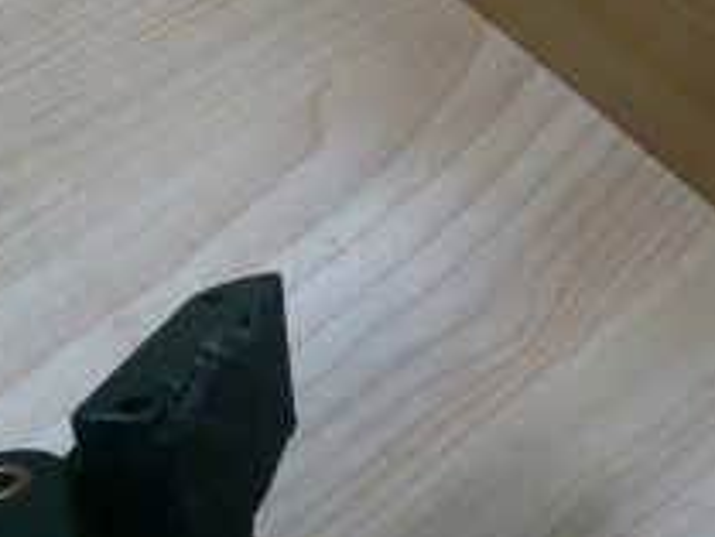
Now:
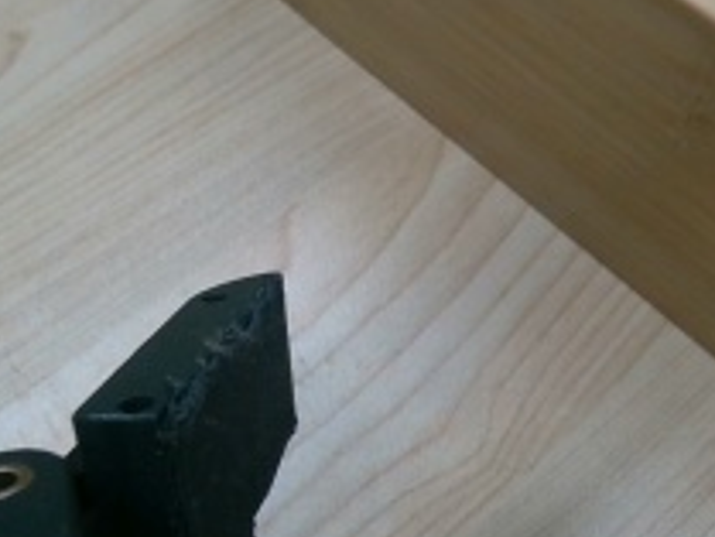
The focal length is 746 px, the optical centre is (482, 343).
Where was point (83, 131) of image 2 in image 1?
[106, 3]
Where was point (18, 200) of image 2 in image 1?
[38, 69]
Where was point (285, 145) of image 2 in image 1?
[317, 23]
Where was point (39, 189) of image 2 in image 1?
[60, 59]
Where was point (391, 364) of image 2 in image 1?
[427, 244]
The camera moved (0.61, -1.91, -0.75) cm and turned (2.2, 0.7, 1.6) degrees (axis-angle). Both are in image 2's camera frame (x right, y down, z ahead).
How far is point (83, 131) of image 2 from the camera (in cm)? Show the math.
Same point in image 1: (106, 3)
Lens distortion: small
Corrected for the turn = (106, 3) rotated by (-2.2, -0.7, -1.6) degrees = (92, 46)
Shift in y = 46 - 131 = -85 px
Pixels from centre = 46 - 343 = -297 px
Depth = (focal length × move down - pixels from centre × move ahead) / shift = (746 × (-1.91) - (-297) × (-0.75)) / (-85) = (-1424.86 - 222.75) / (-85) = -1647.61 / (-85) = 19.4 cm
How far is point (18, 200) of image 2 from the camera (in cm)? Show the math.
Same point in image 1: (38, 69)
Lens distortion: small
Corrected for the turn = (38, 69) rotated by (-2.2, -0.7, -1.6) degrees = (24, 112)
Shift in y = 112 - 200 = -88 px
Pixels from centre = 112 - 343 = -231 px
Depth = (focal length × move down - pixels from centre × move ahead) / shift = (746 × (-1.91) - (-231) × (-0.75)) / (-88) = (-1424.86 - 173.25) / (-88) = -1598.11 / (-88) = 18.2 cm
